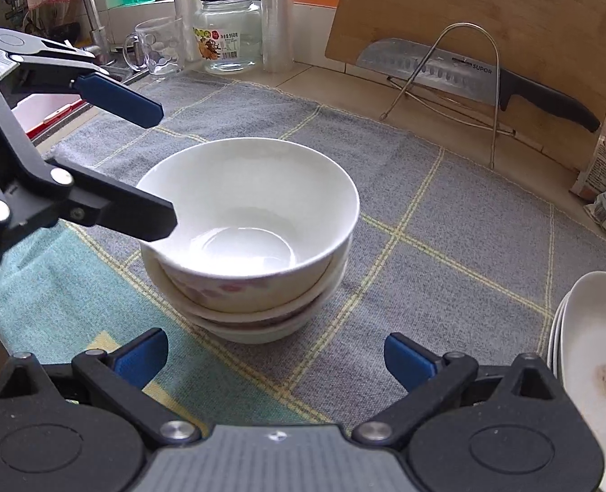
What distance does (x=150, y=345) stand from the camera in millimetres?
108

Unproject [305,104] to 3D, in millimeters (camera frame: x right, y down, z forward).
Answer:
(6, -173, 385)

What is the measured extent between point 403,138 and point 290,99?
0.486 feet

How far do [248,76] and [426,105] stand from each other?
26.7 cm

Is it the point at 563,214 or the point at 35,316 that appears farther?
the point at 563,214

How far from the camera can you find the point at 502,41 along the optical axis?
0.905ft

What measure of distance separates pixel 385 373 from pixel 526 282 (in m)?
0.16

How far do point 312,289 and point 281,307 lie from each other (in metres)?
0.01

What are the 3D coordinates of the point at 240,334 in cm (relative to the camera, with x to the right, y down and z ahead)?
(-2.9, 4.2, 15.4)

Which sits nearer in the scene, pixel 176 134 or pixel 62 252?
pixel 62 252

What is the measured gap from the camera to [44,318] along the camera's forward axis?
0.639ft

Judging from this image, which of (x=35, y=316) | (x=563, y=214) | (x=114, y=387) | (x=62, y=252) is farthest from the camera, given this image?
(x=563, y=214)

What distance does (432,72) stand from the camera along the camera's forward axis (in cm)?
32.8

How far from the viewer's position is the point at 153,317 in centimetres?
21.0

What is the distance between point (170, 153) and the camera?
31.1 cm

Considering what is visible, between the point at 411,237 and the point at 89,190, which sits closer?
the point at 89,190

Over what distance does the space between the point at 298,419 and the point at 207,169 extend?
15.7 cm

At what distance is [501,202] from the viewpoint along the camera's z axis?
30.3 centimetres

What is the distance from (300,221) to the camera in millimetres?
196

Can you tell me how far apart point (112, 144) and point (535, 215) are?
0.49m

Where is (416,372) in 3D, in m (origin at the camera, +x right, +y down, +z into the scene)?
(0.039, 0.042, 0.102)

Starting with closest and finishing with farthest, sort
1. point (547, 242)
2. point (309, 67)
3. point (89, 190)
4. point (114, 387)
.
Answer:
point (114, 387), point (89, 190), point (547, 242), point (309, 67)

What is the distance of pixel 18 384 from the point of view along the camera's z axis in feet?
0.18
